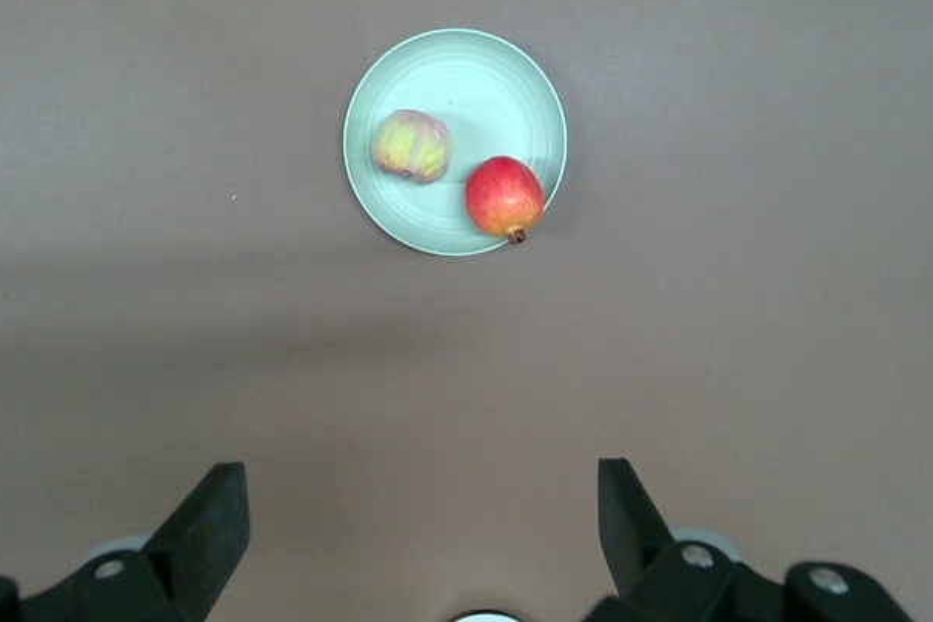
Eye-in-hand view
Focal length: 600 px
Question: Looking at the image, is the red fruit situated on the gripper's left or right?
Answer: right

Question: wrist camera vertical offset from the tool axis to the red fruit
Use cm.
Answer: 7.0 cm up

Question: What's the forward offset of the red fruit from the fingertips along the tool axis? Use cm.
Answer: 40.7 cm

